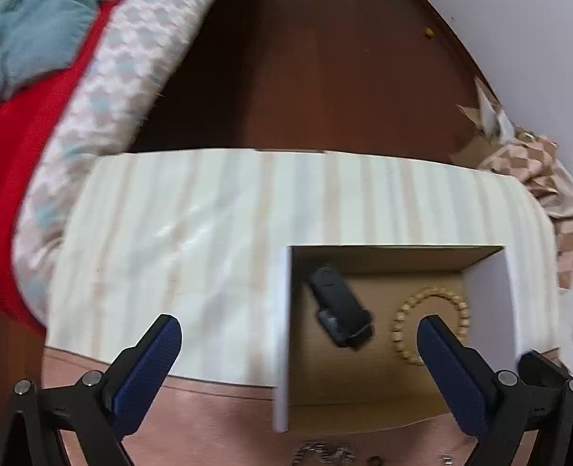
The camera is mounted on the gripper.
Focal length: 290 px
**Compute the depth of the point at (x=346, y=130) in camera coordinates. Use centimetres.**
roughly 85.5 cm

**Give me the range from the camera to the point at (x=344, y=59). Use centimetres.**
roughly 99.7 cm

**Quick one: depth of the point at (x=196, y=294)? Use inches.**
roughly 9.4 in

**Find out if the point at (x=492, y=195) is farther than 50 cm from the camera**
no

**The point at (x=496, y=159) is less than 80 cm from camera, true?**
yes

